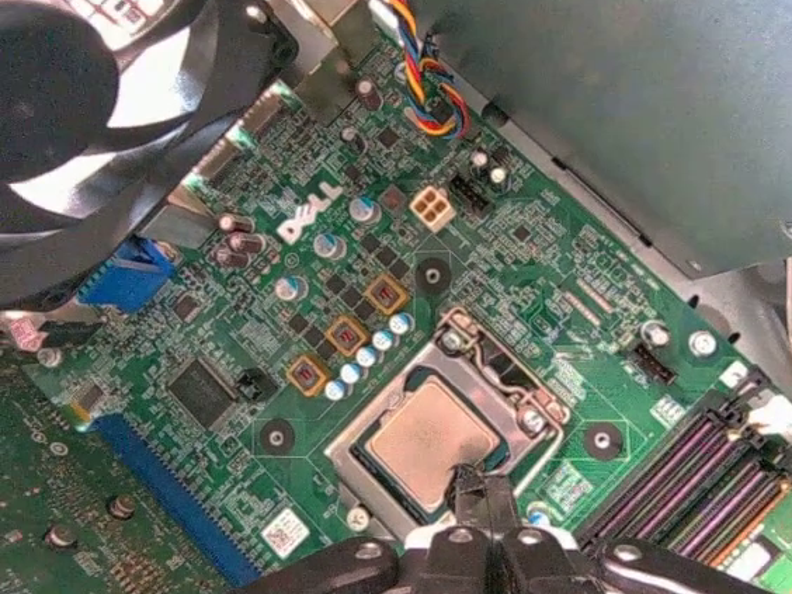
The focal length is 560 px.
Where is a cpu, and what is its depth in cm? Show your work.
Position in the image: (426, 443)
Edge pixels: (394, 479), (467, 407)
Apparent size = sqrt((467 - 394)**2 + (479 - 407)**2) = 103 px
Actual size ~ 3.3 cm
Depth = focal length * actual size / apparent size = 560 * 3.3 / 103 = 17.9 cm
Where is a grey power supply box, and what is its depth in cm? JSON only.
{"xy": [631, 77], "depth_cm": 11.4}
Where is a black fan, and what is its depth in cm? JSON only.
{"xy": [84, 77], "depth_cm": 10.3}
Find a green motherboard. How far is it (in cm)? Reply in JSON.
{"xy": [562, 304], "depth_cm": 18.3}
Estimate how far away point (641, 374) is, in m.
0.179
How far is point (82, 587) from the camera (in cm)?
13.6
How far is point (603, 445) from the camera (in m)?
0.178
